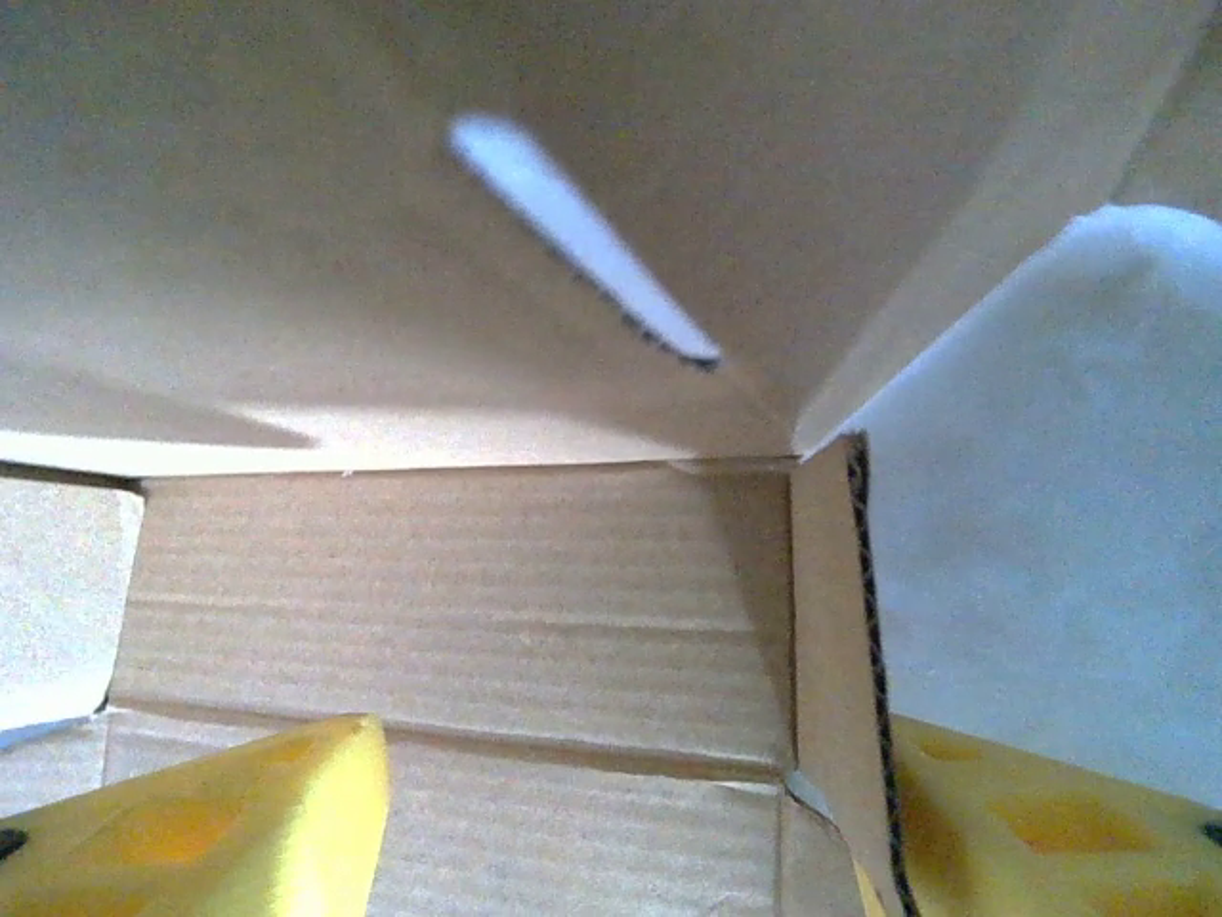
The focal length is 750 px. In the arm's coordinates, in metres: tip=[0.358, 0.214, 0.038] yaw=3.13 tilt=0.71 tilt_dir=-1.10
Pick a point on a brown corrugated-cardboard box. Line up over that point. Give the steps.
Brown corrugated-cardboard box: at (600, 650)
Going straight down, the gripper lands at: (681, 716)
Offset right in the image ≈ -0.013 m
Offset up in the image ≈ 0.010 m
Image right, in the arm's axes = (cos(yaw), sin(yaw)) = (cos(3.13), sin(3.13)) = (-1.000, 0.012)
Image up, in the arm's axes = (-sin(yaw), cos(yaw)) = (-0.012, -1.000)
Move = offset right × image right + offset up × image up = -0.013 × (-1.000, 0.012) + 0.010 × (-0.012, -1.000) = (0.013, -0.010) m
Goal = tip + move = (0.358, 0.214) + (0.013, -0.010) = (0.371, 0.204) m
Distance to move = √(0.013² + (-0.010)²) = 0.016 m
Already lined up (within 0.02 m)? 0.016 < 0.02, so yes
